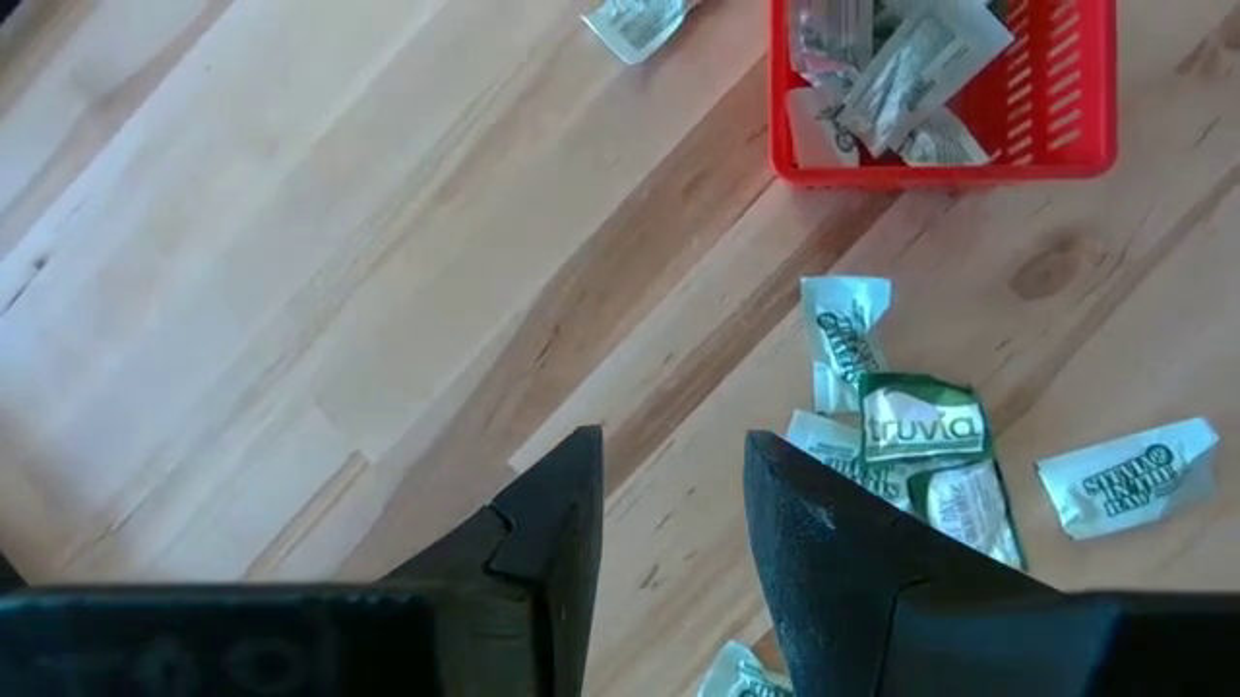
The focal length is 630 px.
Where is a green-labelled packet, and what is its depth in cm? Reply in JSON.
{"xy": [923, 415], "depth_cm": 25.8}
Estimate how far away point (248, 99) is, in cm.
31.3
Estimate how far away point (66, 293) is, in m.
0.319
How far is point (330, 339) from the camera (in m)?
0.300
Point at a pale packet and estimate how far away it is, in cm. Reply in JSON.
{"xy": [950, 39], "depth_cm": 23.5}
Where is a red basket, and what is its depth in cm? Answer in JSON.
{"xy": [1035, 107], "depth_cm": 24.4}
